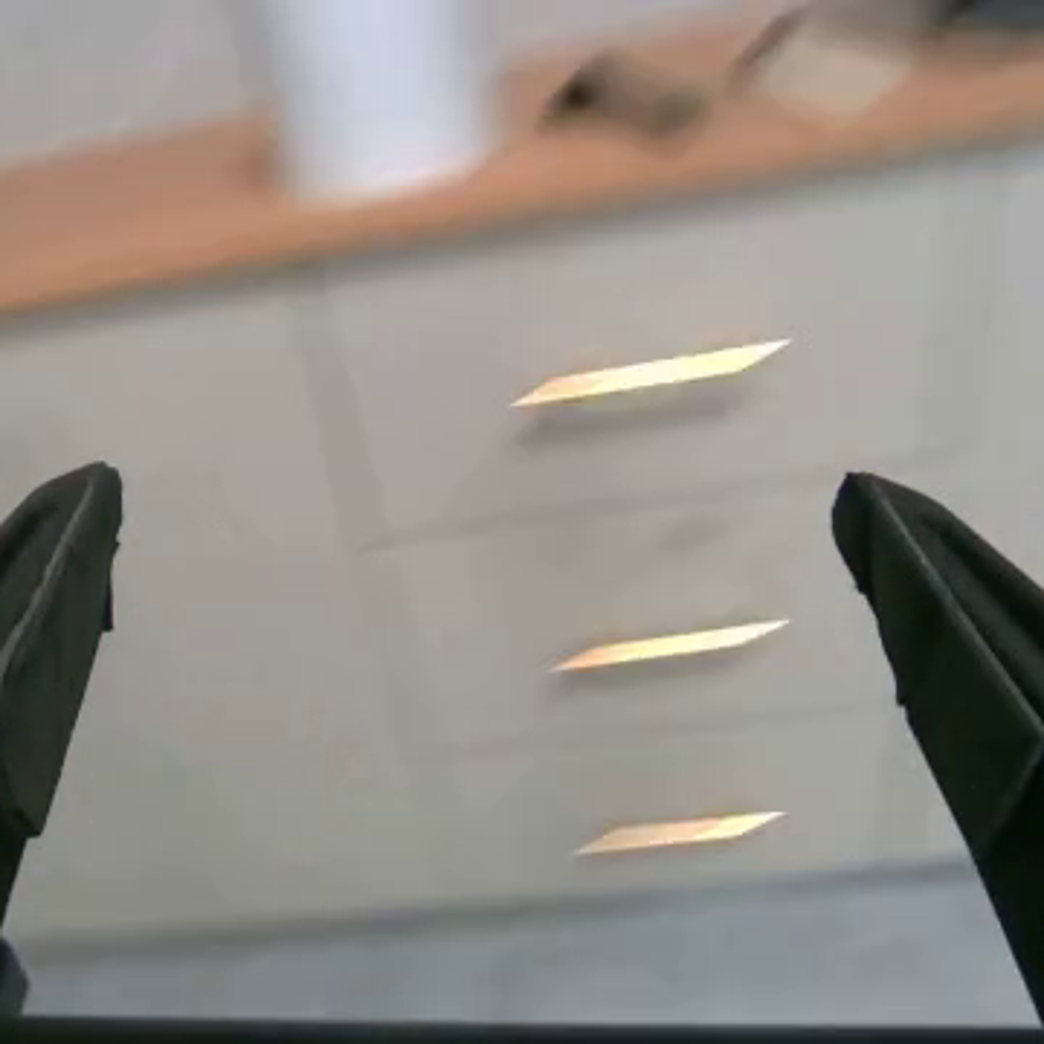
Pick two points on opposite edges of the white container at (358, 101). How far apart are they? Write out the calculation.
Physical size ≈ 14.0 cm
Opposite edges: (271, 101), (494, 101)
Size in the image = 494 - 271 = 223 px
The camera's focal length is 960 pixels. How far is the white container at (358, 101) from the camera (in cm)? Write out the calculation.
Depth = focal length * physical size / size in the image = 960 * 14.0 / 223 = 60.3 cm
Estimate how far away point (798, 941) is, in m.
0.96
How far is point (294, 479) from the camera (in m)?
0.68
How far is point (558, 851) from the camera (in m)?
0.93
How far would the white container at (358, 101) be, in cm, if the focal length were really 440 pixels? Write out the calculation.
Depth = focal length * physical size / size in the image = 440 * 14.0 / 223 = 27.6 cm
